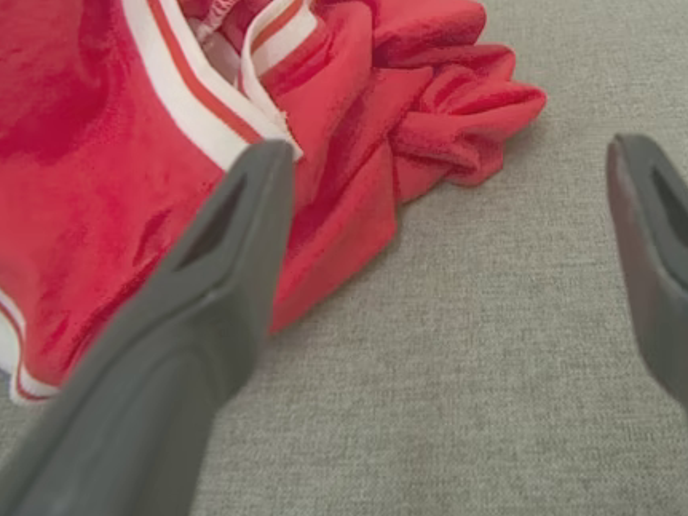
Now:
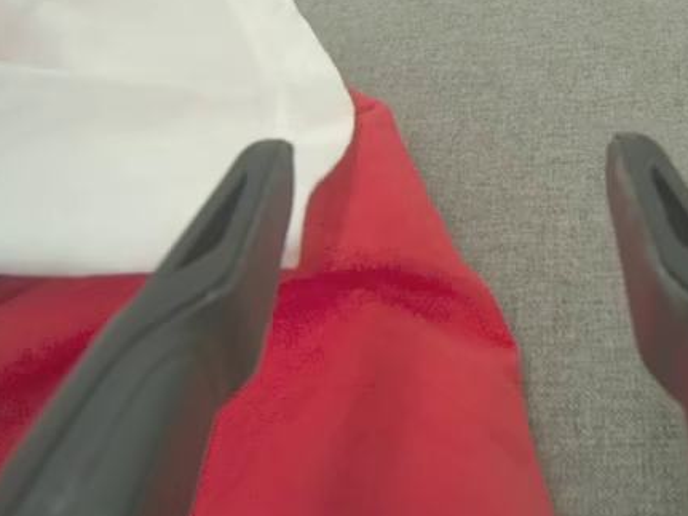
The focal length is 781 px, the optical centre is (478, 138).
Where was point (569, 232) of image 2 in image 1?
[429, 204]
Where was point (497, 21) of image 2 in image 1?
hidden
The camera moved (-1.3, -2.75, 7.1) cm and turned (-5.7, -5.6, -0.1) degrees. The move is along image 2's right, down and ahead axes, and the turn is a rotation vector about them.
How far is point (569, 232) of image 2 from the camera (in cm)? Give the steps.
In image 1: (429, 204)
Lens distortion: small
With the camera's turn undone = (429, 204) rotated by (5.7, 5.6, 0.1) degrees = (505, 126)
Disparity in y = 126 - 232 = -106 px
Pixels from centre = 126 - 138 = -12 px
Depth = (focal length * move down - pixels from centre * move ahead) / disparity = (781 * (-2.75) - (-12) * 7.1) / (-106) = (-2147.75 - (-85.2)) / (-106) = -2062.55 / (-106) = 19.5 cm
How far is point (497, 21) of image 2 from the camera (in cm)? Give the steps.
In image 1: hidden, so can't triangulate
Depth: about 28.2 cm
